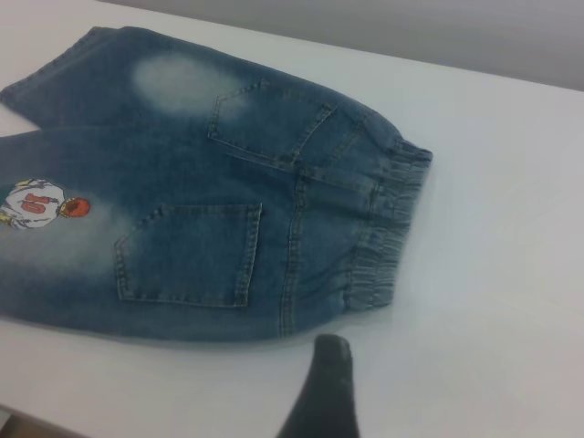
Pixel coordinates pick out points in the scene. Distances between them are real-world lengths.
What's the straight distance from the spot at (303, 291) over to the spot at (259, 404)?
approx 105 millimeters

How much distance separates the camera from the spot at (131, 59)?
It's 736 millimeters away.

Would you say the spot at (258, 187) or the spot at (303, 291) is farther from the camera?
That's the spot at (258, 187).

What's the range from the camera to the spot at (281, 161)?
Approximately 602 millimeters.

